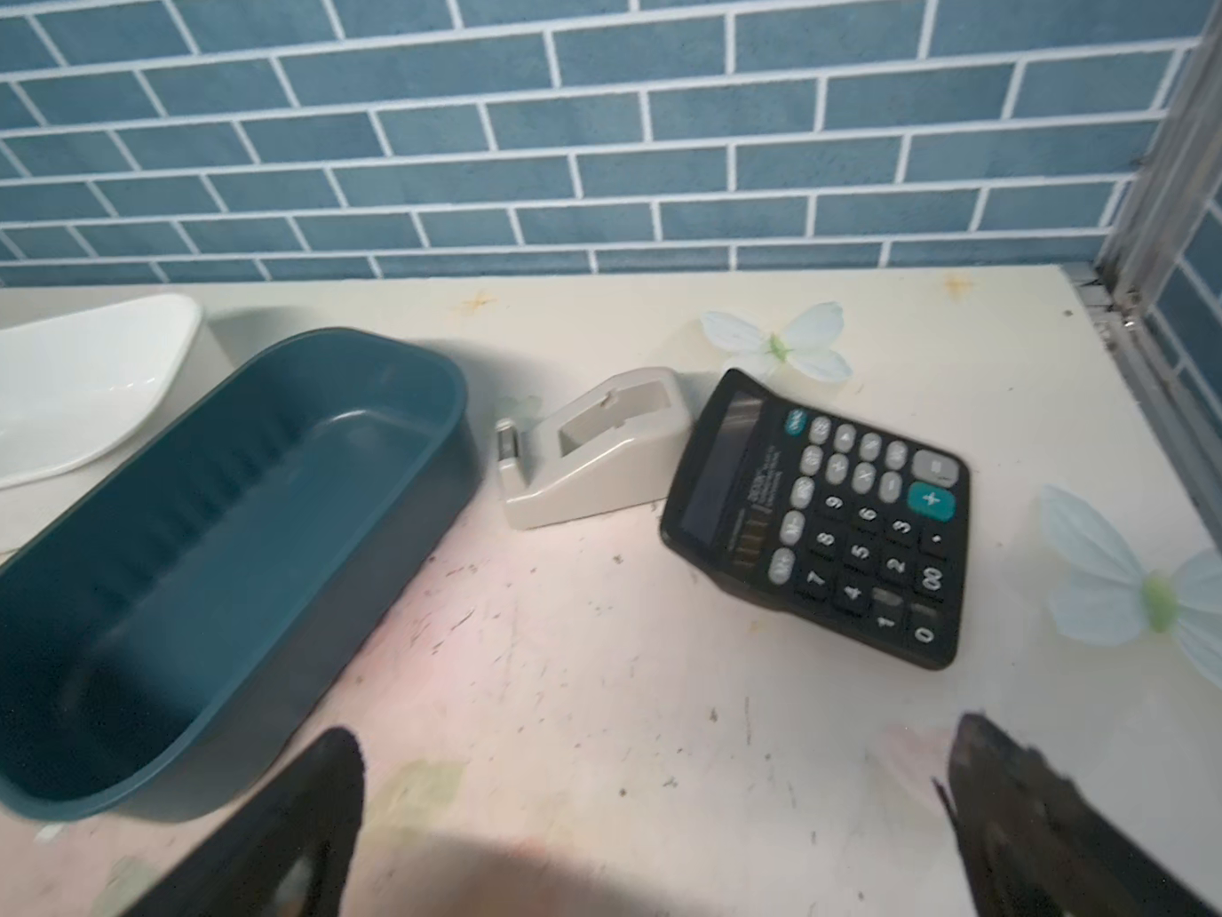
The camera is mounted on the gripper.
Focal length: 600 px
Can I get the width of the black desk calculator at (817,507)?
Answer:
~14.6 centimeters
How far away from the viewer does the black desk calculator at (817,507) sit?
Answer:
~31.0 centimeters
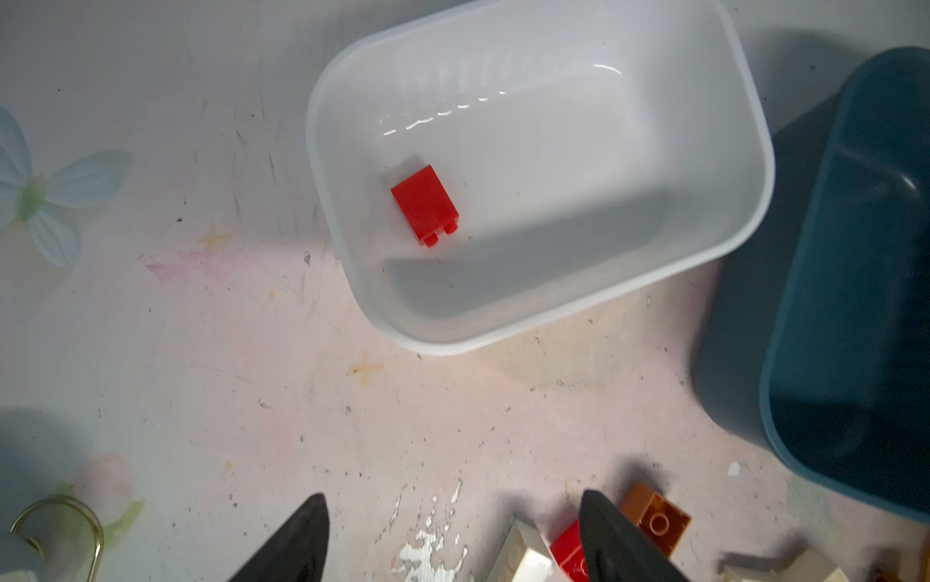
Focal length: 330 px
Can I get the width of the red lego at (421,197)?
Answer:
~3.1 centimeters
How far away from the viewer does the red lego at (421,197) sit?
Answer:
~22.1 centimeters
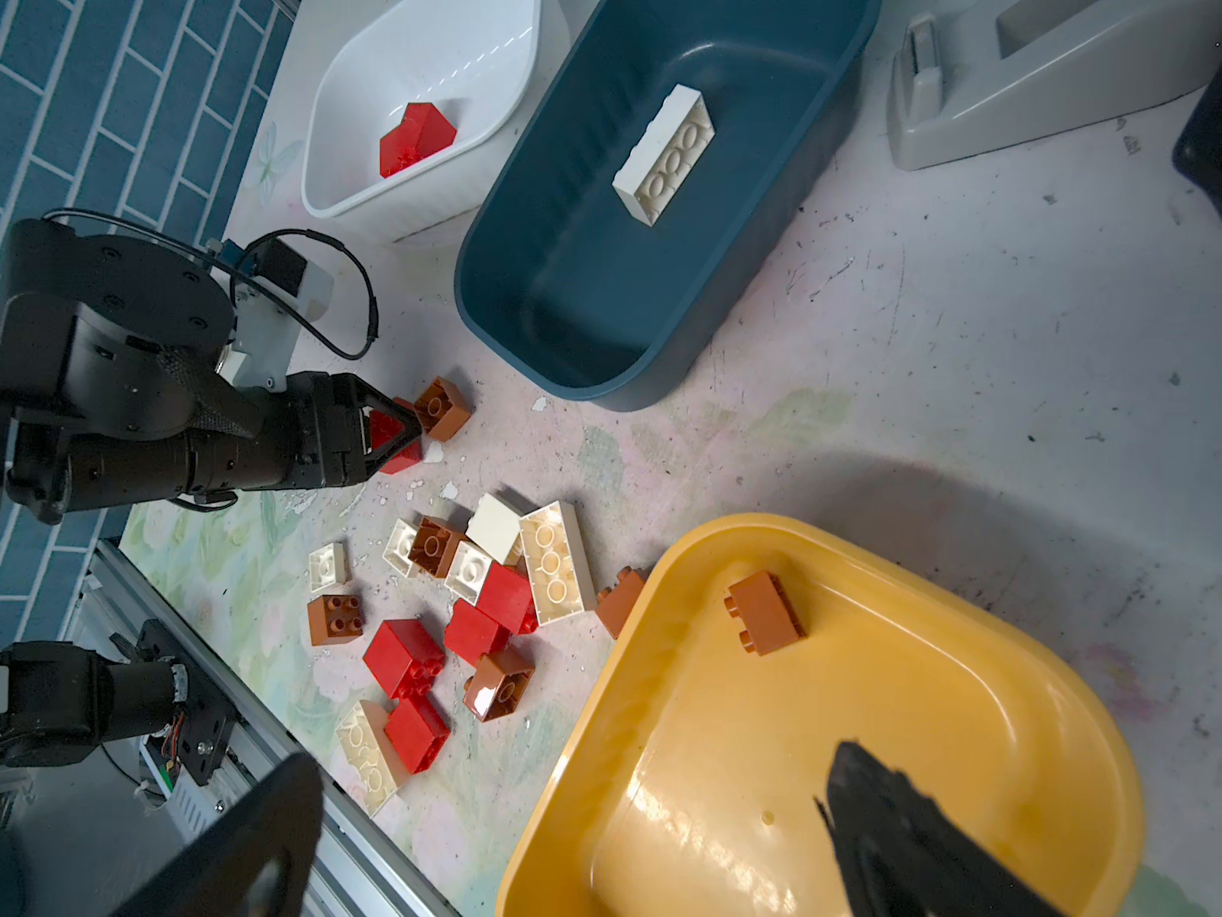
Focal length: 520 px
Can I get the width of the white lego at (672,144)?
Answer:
~3.8 centimeters
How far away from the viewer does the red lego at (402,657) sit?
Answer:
~34.1 centimeters
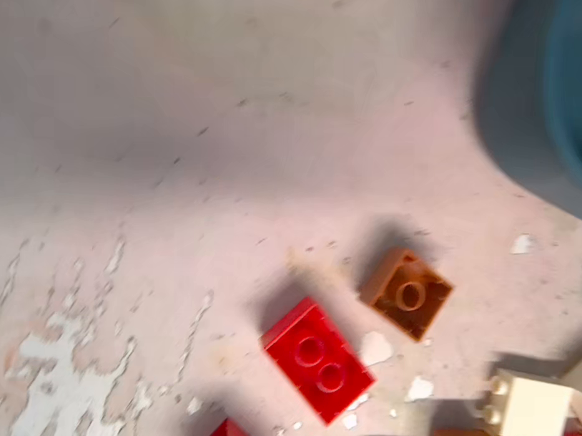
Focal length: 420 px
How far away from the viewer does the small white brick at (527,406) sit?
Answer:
~23.2 centimeters
